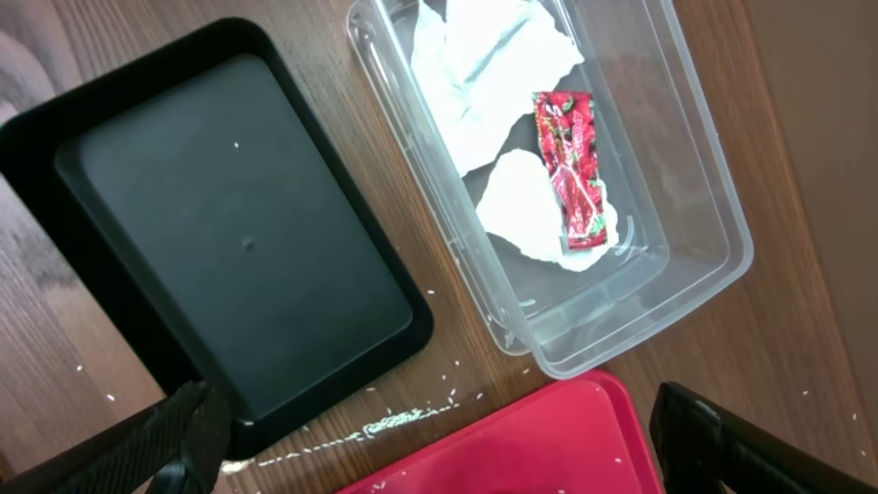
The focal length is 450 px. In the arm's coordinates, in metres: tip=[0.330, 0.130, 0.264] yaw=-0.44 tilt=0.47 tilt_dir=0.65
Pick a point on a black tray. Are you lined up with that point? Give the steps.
Black tray: pixel (172, 169)
Spot straight below the gripper: (362, 273)
Error right in the picture ≈ -0.140 m
Error up in the picture ≈ 0.080 m
Picture right, in the arm's axes = (cos(yaw), sin(yaw)) = (cos(-0.44), sin(-0.44)) = (0.905, -0.426)
Picture up, in the arm's axes = (-sin(yaw), cos(yaw)) = (0.426, 0.905)
Move = error right × picture right + error up × picture up = -0.140 × (0.905, -0.426) + 0.080 × (0.426, 0.905) = (-0.093, 0.132) m
Target = tip + move = (0.330, 0.130) + (-0.093, 0.132) = (0.237, 0.262) m
Distance to move = √((-0.093)² + 0.132²) = 0.161 m
Lined up (within 0.02 m)? 0.161 ≥ 0.02, so no
